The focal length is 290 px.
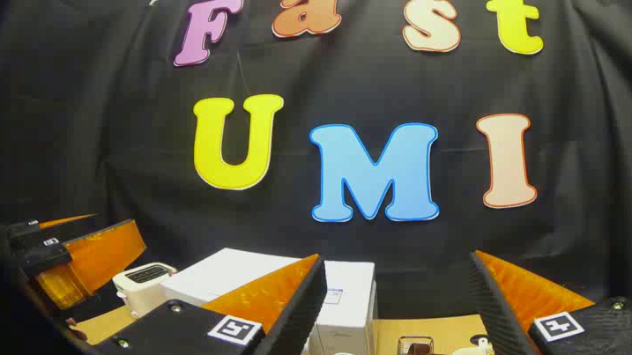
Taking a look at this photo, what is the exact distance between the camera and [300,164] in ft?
2.613

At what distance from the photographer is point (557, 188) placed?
0.613 m

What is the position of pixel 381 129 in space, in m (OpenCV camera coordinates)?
(0.179, -0.152, 0.755)

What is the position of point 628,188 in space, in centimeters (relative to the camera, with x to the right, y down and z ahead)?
(82.9, 8.6, 40.8)

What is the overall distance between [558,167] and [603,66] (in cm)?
43.1

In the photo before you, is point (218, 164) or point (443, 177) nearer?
point (443, 177)

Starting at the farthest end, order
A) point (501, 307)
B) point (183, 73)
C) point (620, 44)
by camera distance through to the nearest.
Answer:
point (183, 73) → point (620, 44) → point (501, 307)

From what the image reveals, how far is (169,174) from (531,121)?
1161 mm

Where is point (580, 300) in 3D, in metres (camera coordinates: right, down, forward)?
(0.094, 0.063, 0.063)

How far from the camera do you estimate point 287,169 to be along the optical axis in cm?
80.2

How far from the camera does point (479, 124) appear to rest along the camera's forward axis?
0.685m

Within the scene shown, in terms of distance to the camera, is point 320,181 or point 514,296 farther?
point 320,181

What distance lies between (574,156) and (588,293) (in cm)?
54.4

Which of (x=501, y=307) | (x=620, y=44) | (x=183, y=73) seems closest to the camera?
(x=501, y=307)

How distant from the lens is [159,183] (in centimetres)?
85.9

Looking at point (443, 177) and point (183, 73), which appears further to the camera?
point (183, 73)

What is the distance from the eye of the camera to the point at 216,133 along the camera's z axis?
0.829m

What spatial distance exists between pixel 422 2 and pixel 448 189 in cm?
69.3

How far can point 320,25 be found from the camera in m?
0.761

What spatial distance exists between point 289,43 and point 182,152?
516 millimetres

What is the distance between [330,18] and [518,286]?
90.7 cm

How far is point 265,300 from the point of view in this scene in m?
0.107

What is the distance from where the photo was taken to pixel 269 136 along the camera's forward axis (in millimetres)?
802
